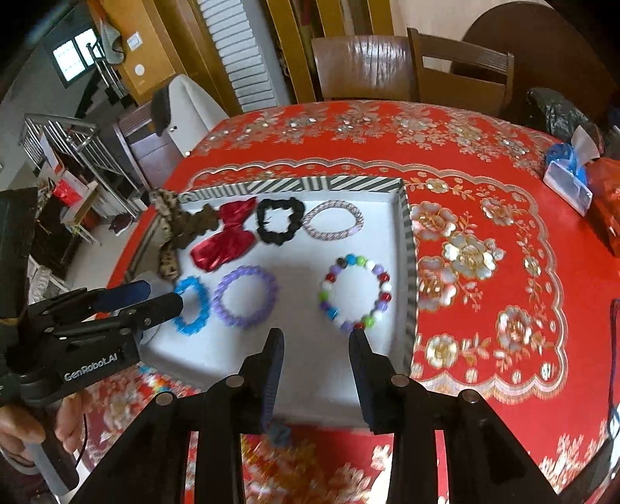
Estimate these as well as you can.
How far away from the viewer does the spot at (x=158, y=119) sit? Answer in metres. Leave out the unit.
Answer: 0.577
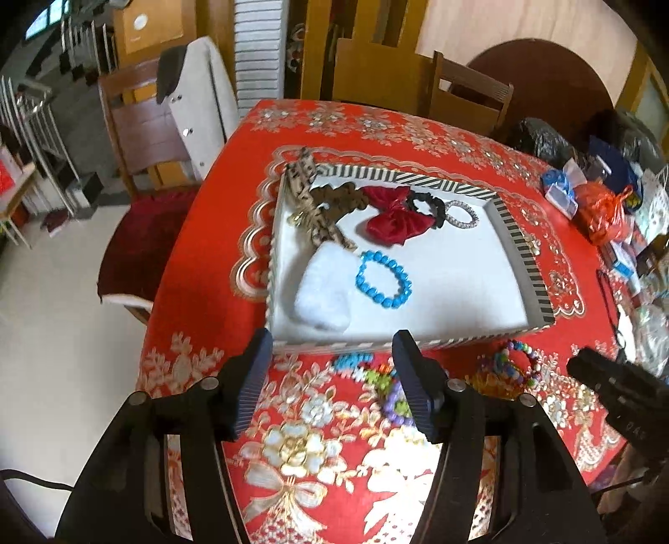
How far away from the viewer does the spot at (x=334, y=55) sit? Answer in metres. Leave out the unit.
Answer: 0.720
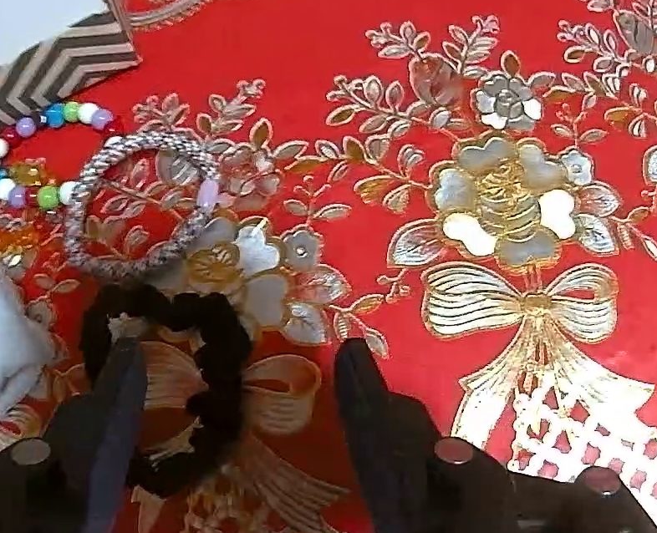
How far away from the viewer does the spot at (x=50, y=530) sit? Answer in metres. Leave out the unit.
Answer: 0.059
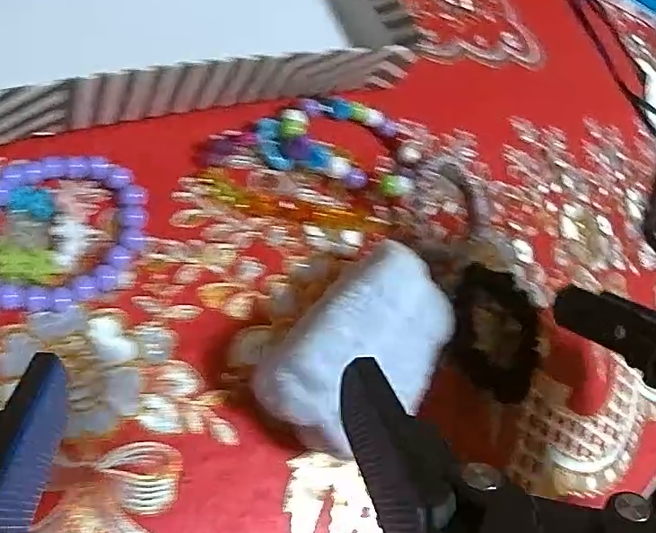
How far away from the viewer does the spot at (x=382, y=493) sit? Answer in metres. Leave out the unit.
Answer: 0.095
